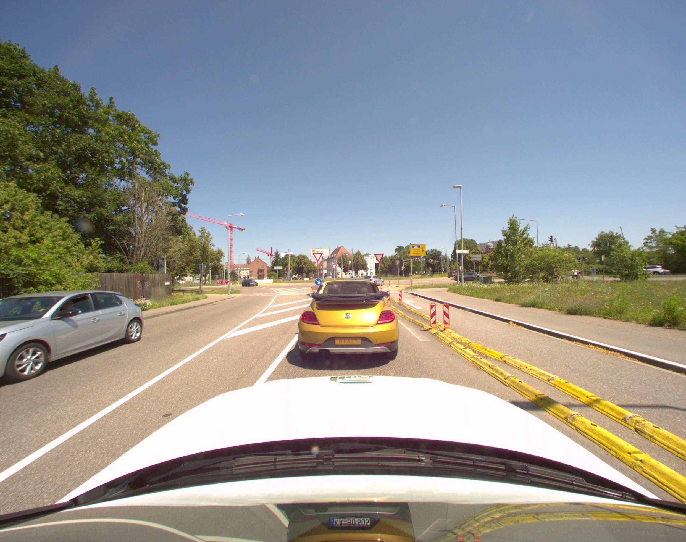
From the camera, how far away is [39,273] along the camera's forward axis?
9.92m

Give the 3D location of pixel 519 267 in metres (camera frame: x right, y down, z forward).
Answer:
(14.88, -0.26, 22.27)

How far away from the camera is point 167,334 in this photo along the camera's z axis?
8034 millimetres

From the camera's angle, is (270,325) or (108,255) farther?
(108,255)

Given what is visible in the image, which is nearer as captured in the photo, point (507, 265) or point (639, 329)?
point (639, 329)

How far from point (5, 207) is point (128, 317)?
9863mm

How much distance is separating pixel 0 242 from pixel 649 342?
63.6 ft

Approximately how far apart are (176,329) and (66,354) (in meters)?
3.53

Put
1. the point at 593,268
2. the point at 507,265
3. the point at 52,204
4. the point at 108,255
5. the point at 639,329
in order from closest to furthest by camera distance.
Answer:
the point at 639,329, the point at 52,204, the point at 108,255, the point at 507,265, the point at 593,268

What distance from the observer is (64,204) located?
14262mm

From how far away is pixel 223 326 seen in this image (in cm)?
889

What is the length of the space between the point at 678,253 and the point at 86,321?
6961 cm

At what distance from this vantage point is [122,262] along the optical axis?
18.4 meters

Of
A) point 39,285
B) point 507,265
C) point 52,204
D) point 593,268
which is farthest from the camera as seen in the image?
point 593,268

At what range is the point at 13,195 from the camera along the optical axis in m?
11.2

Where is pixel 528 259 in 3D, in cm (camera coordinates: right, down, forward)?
(1622, -99, 2313)

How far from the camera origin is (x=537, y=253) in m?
22.7

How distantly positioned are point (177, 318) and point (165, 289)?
772 centimetres

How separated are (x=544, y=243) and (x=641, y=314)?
19509mm

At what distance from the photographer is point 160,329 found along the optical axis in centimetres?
899

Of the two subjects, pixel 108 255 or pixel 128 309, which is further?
pixel 108 255

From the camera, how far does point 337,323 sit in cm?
439

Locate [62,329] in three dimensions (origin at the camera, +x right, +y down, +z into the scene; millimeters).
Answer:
(-5284, 1098, 5148)
